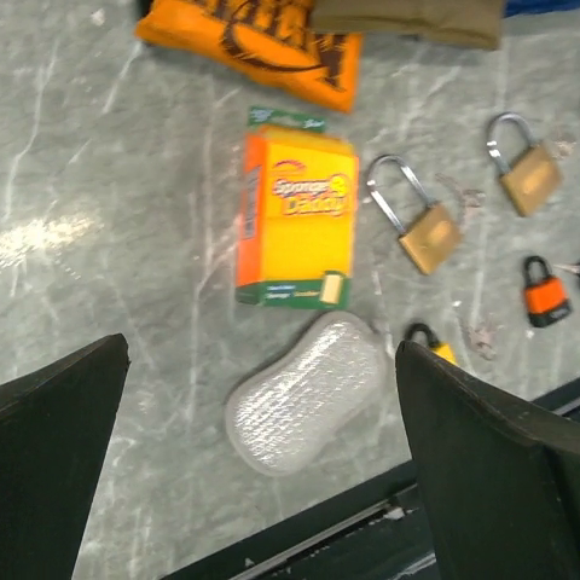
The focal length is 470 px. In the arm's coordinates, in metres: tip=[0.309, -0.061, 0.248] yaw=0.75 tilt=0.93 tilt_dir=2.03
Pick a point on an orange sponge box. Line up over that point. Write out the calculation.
Orange sponge box: pixel (300, 218)
Where the gripper would land: (167, 312)
Gap right in the picture ~ 0.084 m
Gap up in the picture ~ 0.069 m
Picture right, in the arm's axes = (cos(yaw), sin(yaw)) = (cos(0.75), sin(0.75)) = (0.732, 0.682)
Picture up, in the arm's axes = (-sin(yaw), cos(yaw)) = (-0.682, 0.732)
Move = gap right * picture right + gap up * picture up = 0.084 * (0.732, 0.682) + 0.069 * (-0.682, 0.732) = (0.014, 0.108) m
New position = tip + move = (0.309, -0.061) + (0.014, 0.108) = (0.323, 0.047) m
Distance to move = sqrt(0.014**2 + 0.108**2) = 0.109 m
Lined up to begin with (within 0.02 m)? 0.109 >= 0.02, so no
